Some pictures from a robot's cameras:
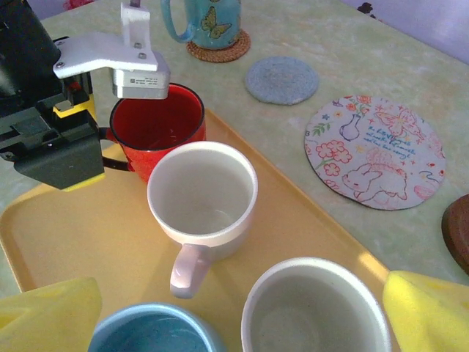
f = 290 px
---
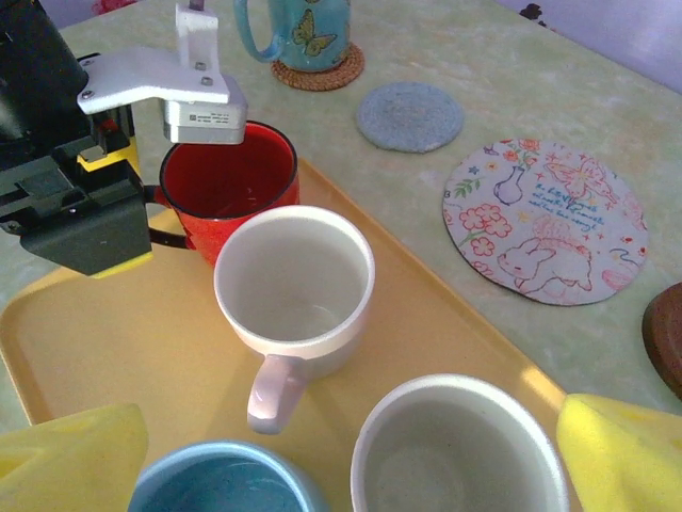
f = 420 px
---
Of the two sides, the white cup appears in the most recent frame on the right.
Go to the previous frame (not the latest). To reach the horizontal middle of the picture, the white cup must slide left.
